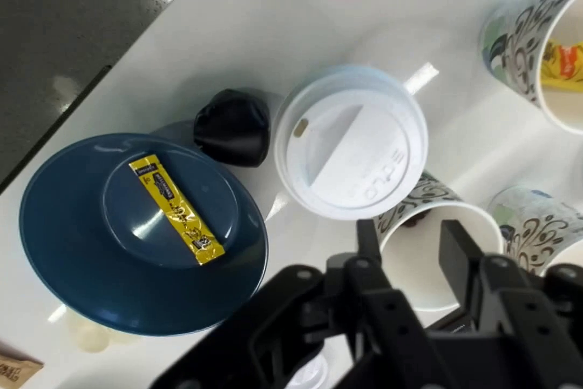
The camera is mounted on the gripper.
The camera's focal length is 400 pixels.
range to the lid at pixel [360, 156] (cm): 22
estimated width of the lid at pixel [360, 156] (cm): 8
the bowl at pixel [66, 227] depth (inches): 12
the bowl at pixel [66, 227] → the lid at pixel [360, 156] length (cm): 25
